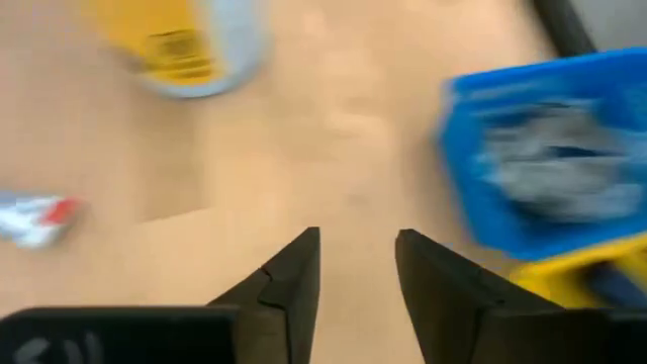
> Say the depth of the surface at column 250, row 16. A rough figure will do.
0.22 m
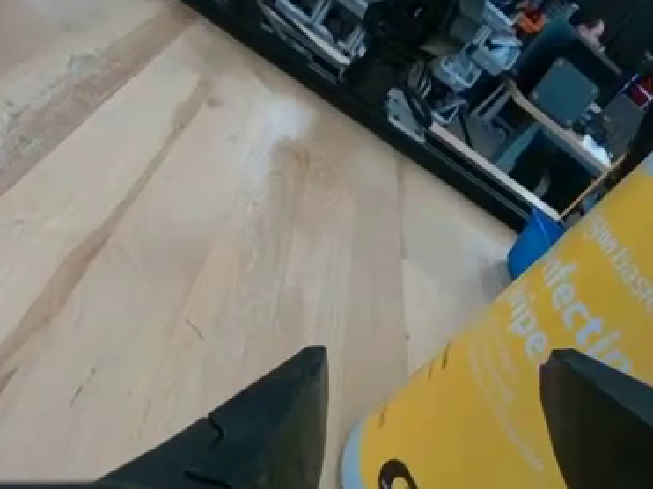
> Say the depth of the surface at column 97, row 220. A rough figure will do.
0.30 m
